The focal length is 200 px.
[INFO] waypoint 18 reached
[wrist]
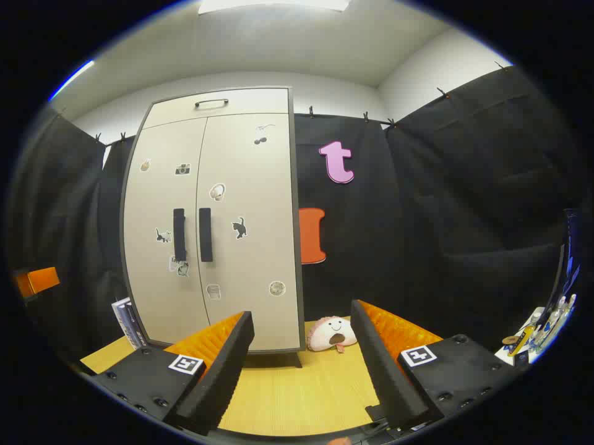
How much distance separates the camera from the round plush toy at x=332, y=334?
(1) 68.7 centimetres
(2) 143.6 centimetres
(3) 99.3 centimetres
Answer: (1) 68.7 centimetres
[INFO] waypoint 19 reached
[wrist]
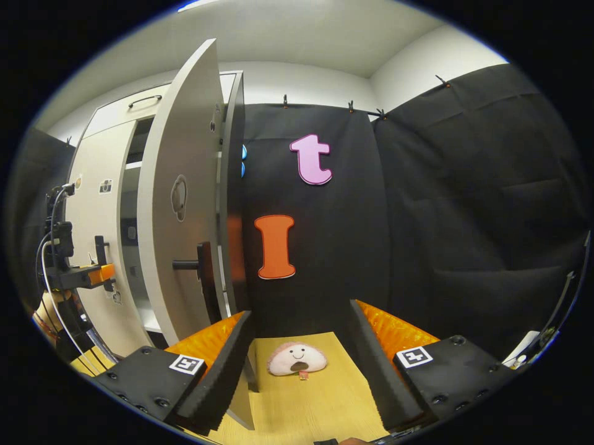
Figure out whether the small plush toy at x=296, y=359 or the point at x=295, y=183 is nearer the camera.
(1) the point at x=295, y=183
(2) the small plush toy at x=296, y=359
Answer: (2) the small plush toy at x=296, y=359
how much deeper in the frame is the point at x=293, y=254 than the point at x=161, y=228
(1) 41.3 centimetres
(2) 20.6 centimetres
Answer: (1) 41.3 centimetres
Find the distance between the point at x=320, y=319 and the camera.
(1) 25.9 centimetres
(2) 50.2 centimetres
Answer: (2) 50.2 centimetres
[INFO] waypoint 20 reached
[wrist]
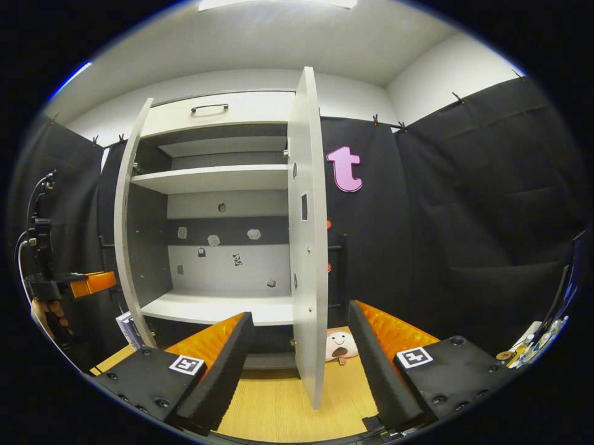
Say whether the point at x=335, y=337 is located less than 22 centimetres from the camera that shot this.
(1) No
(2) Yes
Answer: (1) No
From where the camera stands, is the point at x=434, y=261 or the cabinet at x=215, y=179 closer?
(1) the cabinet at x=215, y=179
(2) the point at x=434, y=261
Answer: (1) the cabinet at x=215, y=179
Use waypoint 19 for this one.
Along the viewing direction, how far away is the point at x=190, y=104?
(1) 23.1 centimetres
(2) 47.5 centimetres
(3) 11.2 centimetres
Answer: (3) 11.2 centimetres
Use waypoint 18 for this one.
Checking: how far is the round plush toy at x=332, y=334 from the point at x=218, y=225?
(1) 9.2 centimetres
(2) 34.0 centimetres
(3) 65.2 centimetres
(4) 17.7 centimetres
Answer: (3) 65.2 centimetres
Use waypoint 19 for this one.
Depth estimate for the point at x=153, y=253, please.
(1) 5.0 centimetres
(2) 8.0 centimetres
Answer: (2) 8.0 centimetres
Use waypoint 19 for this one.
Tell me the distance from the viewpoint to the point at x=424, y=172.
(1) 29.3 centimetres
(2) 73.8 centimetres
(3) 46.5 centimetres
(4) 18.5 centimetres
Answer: (3) 46.5 centimetres
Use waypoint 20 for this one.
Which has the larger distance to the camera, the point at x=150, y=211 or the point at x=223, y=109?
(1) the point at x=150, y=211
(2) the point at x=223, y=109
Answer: (1) the point at x=150, y=211
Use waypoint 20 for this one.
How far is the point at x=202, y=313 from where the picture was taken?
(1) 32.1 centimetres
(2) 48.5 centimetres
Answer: (1) 32.1 centimetres
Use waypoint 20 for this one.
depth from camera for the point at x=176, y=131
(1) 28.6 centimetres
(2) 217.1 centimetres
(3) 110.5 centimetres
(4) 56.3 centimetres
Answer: (1) 28.6 centimetres
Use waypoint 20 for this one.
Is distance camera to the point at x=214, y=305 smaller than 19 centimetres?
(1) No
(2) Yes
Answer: (1) No
